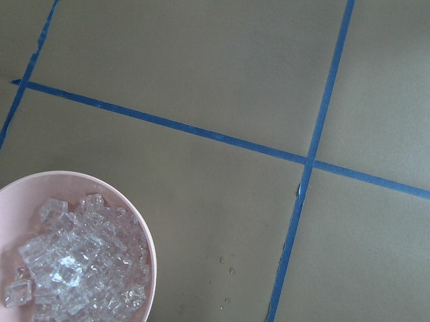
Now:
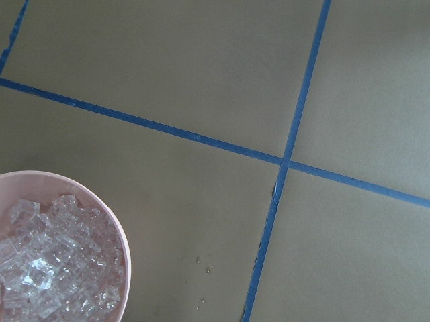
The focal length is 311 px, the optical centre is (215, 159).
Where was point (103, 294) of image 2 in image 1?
[129, 292]
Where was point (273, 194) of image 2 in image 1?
[298, 194]
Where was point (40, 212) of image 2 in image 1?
[68, 211]
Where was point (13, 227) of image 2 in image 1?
[42, 226]
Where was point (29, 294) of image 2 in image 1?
[58, 290]
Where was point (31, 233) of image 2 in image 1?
[60, 231]
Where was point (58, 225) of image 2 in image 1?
[86, 224]
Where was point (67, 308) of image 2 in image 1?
[95, 306]
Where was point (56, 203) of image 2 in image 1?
[83, 202]
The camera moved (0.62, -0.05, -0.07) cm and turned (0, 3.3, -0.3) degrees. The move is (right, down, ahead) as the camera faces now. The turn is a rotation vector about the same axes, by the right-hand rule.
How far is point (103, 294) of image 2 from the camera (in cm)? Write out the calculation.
Same point in image 1: (129, 292)
Lens distortion: small
With the camera's turn undone = (129, 292) rotated by (0, -3.3, 0.3) degrees = (109, 294)
Disparity in x = 109 - 103 = 6 px, too small to triangulate
Estimated depth ≈ 33.6 cm
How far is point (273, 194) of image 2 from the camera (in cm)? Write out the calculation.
Same point in image 1: (298, 194)
Lens distortion: small
With the camera's turn undone = (298, 194) rotated by (0, -3.3, 0.3) degrees = (279, 194)
Disparity in x = 279 - 273 = 6 px, too small to triangulate
Estimated depth ≈ 39.9 cm
